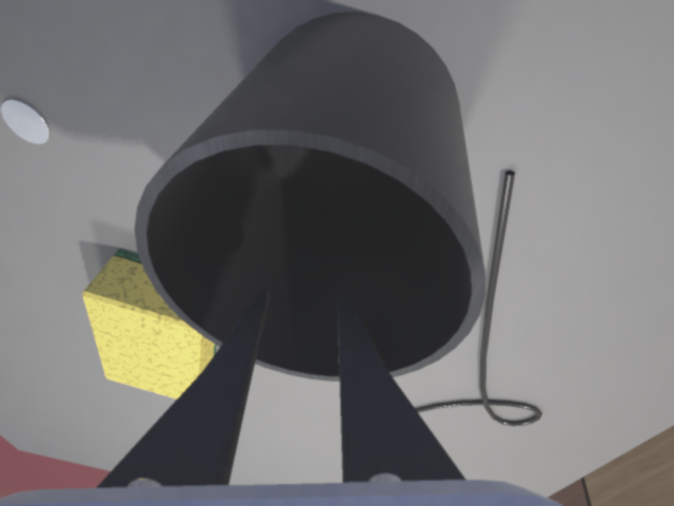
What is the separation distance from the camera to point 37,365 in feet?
1.288

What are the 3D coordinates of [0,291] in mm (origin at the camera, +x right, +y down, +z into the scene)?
(-263, 30, 308)

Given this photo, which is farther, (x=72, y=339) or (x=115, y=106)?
(x=72, y=339)

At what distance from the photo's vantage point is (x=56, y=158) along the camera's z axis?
0.207m

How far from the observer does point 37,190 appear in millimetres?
225

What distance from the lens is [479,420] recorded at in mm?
321

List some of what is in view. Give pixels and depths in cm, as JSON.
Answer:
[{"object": "sponge", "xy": [141, 331], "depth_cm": 23.6}, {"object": "mug", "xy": [324, 202], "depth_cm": 19.2}, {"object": "coin", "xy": [25, 120], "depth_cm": 19.1}]

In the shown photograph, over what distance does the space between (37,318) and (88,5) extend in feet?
0.912

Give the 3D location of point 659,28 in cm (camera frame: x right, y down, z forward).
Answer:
(10.5, -7.3, 12.8)

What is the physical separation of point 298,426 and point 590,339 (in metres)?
0.272

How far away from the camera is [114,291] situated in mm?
225

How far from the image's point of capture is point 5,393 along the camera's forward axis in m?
0.464

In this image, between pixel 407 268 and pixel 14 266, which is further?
pixel 14 266

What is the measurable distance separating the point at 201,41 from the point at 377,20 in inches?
2.77

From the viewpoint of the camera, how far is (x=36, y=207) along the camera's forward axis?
0.771ft

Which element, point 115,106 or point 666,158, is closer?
point 666,158

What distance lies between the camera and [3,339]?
1.201ft
